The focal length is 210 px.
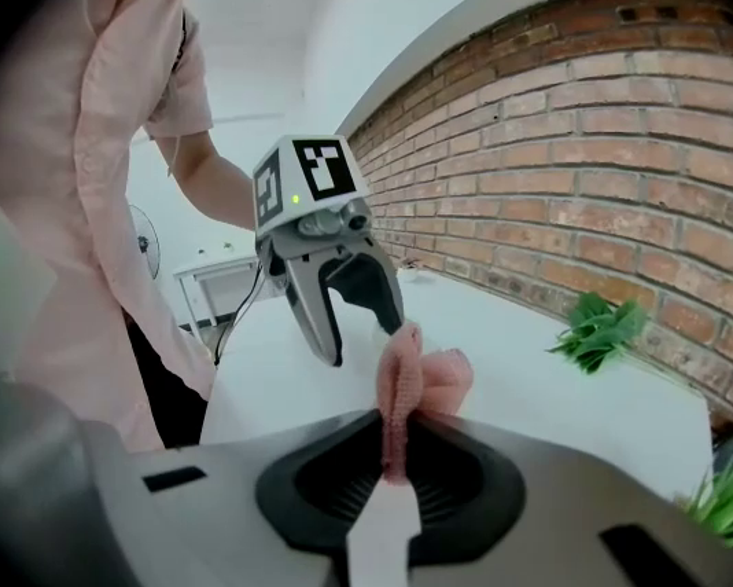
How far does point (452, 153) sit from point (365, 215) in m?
0.515

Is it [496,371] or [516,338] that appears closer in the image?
[496,371]

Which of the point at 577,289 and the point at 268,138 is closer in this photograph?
the point at 577,289

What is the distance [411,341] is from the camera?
0.370ft

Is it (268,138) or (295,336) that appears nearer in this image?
(295,336)

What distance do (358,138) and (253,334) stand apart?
3.938ft

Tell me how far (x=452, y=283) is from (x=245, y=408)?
0.555 meters

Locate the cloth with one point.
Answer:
(422,375)

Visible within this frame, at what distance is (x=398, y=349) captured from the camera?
4.34 inches

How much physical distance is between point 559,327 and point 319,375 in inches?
16.92

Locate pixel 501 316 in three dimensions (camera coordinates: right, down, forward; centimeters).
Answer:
(27.1, 4.5, 36.1)

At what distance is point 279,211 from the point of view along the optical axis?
0.462ft

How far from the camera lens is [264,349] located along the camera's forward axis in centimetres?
32.5

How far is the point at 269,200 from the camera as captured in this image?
14.9cm

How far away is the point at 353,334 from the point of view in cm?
35.4

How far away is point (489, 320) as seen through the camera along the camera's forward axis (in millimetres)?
351

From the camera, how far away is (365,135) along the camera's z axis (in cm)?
97.7

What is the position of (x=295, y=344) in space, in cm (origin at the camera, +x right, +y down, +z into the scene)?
(-11.9, 8.4, 33.7)
